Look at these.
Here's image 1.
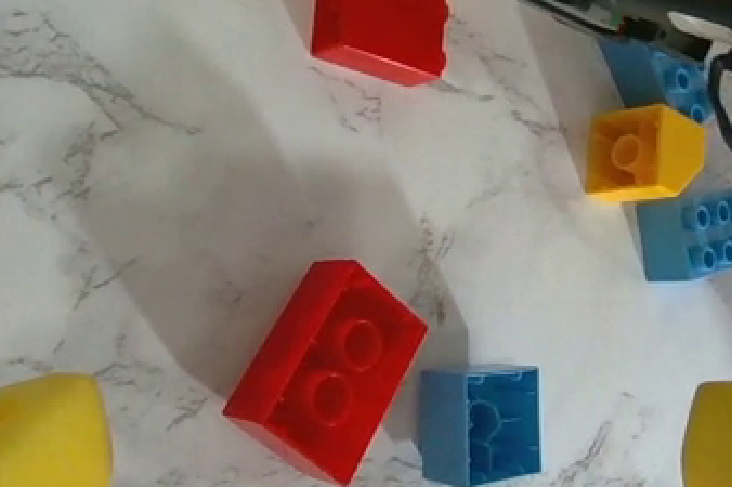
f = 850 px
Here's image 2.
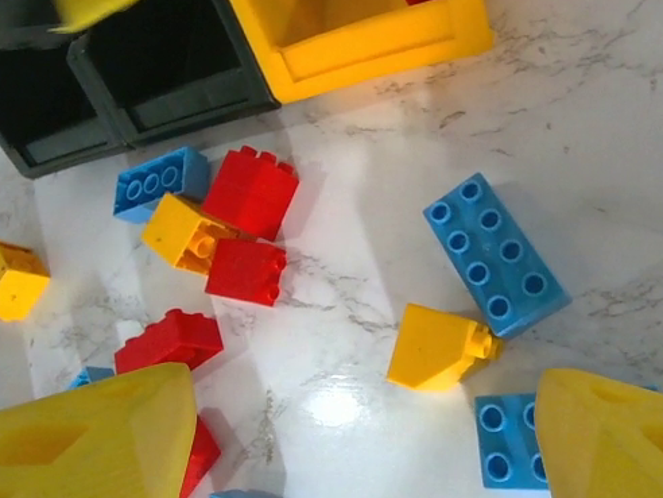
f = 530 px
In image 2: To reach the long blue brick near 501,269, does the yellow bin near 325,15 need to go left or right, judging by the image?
Right.
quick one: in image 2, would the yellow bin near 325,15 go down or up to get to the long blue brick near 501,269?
Down.
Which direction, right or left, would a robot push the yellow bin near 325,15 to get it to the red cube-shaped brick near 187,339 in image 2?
Left.
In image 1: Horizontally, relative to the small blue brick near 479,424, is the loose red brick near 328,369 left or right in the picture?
Left.
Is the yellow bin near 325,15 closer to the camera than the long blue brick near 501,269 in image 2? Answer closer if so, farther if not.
Farther.
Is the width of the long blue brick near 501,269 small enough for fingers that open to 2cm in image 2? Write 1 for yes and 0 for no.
0
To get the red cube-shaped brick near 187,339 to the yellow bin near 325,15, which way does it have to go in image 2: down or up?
Up.
